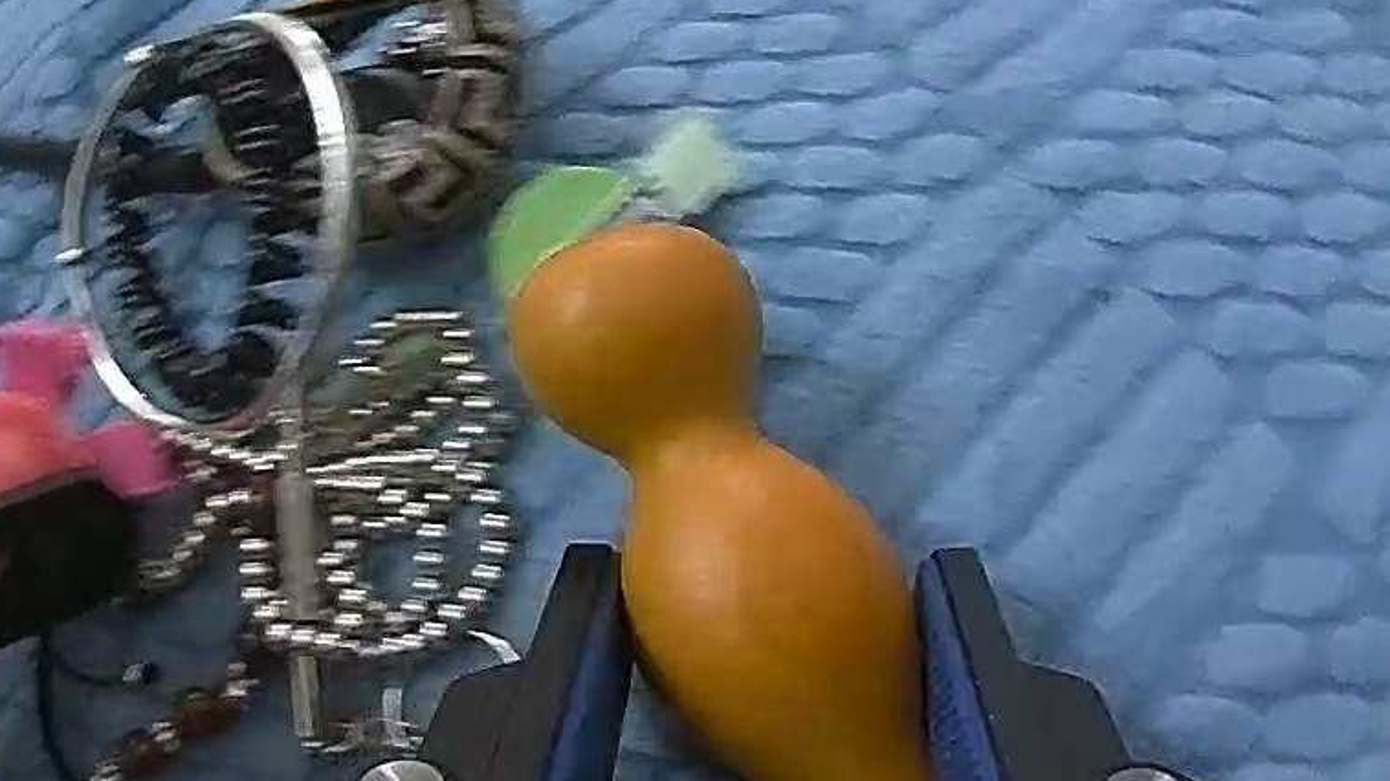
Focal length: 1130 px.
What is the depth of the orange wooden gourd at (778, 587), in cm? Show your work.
Actual size ~ 2.7 cm
Endpoints: (640, 661), (879, 535)
Apparent size = sqrt((879 - 640)**2 + (661 - 535)**2) = 270 px
Distance = focal length * actual size / apparent size = 1130 * 2.7 / 270 = 11.3 cm
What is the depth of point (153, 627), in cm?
14.5
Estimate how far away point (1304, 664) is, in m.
0.116
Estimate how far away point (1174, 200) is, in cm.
14.6
